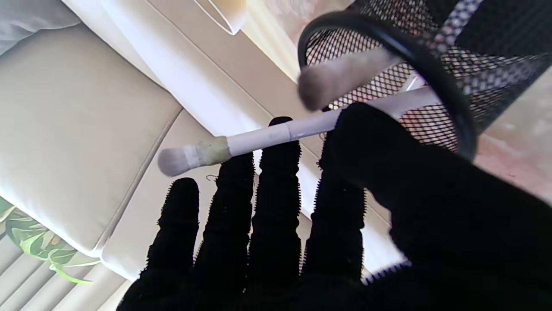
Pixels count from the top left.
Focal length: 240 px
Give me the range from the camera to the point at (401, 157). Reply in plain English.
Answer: The distance from the camera to the point at (401, 157) comes out to 6.5 cm.
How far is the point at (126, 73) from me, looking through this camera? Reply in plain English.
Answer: In camera coordinates, the point at (126, 73) has a depth of 30.2 cm.
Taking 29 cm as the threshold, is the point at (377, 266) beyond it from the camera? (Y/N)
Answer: Y
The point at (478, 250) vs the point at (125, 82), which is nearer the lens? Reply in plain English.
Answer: Comparing how far the point at (478, 250) and the point at (125, 82) are from the camera, the nearer is the point at (478, 250).
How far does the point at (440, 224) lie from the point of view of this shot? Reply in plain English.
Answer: The range from the camera to the point at (440, 224) is 5.3 cm.
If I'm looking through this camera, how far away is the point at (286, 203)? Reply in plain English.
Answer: Measured from the camera, the point at (286, 203) is 12.2 cm away.
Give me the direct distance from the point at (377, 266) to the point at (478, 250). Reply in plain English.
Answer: The point at (377, 266) and the point at (478, 250) sit about 43.7 cm from each other.
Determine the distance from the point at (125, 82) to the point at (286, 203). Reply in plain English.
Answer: Going straight from the point at (125, 82) to the point at (286, 203) covers 29.0 cm.
